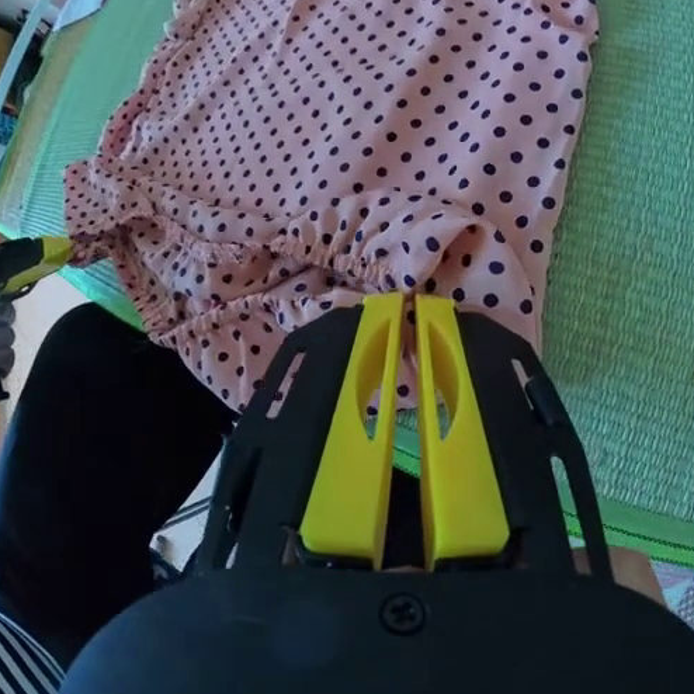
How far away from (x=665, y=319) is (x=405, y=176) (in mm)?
216

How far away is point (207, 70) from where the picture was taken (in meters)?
0.424

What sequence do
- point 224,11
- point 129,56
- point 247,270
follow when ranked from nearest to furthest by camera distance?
point 247,270, point 224,11, point 129,56

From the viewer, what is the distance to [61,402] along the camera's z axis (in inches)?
17.74

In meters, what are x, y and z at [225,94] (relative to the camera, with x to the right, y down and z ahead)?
(-0.152, -0.287, 0.395)

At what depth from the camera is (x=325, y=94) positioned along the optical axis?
0.320m

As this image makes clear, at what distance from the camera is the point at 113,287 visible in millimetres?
476

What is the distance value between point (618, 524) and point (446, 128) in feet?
1.035

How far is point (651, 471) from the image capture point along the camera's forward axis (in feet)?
0.663

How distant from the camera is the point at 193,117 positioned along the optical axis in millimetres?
418

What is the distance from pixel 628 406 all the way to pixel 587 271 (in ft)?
0.309

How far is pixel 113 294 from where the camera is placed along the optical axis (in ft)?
1.563

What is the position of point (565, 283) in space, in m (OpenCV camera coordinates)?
(0.144, -0.041, 0.232)

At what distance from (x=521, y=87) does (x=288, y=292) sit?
0.780ft

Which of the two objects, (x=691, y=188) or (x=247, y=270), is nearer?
(x=691, y=188)

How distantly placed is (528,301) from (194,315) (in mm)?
283

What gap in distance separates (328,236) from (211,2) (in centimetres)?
47.4

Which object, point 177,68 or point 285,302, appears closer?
point 285,302

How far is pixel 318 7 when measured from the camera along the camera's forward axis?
0.335m

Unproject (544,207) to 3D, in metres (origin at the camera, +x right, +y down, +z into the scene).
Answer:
(0.130, -0.092, 0.229)

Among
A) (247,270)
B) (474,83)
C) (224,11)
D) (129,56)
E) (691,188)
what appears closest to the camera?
(691,188)

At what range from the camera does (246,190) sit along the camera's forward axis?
1.195ft

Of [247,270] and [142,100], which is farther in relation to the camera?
[142,100]
